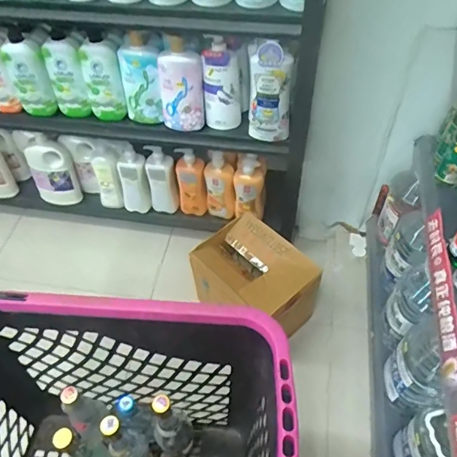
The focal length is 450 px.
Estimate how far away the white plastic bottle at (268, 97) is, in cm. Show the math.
Edge pixels: (271, 39), (271, 142)
Real size ≈ 25.9 cm
Size in pixels = 142 − 39 = 103 px
Depth = focal length × real size / size in pixels = 450 × 25.9 / 103 = 113.2 cm
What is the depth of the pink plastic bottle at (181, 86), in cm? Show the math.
Edge pixels: (179, 52), (184, 131)
Real size ≈ 21.1 cm
Size in pixels = √((184 − 179)² + (131 − 52)²) = 79 px
Depth = focal length × real size / size in pixels = 450 × 21.1 / 79 = 120.2 cm
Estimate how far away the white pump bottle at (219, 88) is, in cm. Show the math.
Edge pixels: (219, 35), (223, 130)
Real size ≈ 25.1 cm
Size in pixels = √((223 − 219)² + (130 − 35)²) = 95 px
Depth = focal length × real size / size in pixels = 450 × 25.1 / 95 = 118.9 cm
